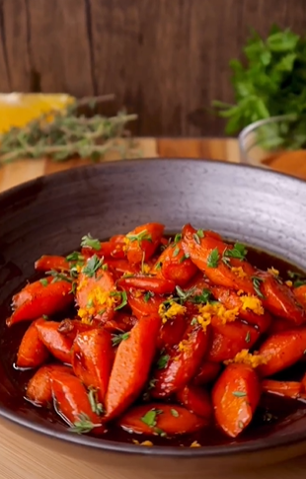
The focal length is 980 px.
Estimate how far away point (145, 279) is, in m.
0.569
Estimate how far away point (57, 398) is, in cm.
52.3
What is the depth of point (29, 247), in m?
0.674
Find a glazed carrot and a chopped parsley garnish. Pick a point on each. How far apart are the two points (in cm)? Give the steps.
Glazed carrot: at (131, 365), depth ≈ 51.6 cm
Chopped parsley garnish: at (83, 425), depth ≈ 50.8 cm
Offset in the image plane ≈ 3.9 cm
Depth offset = 51.6 − 50.8 = 0.8 cm
Total distance = √(offset in the image plane² + depth offset²) = √(3.9² + 0.8²) = 4.0 cm
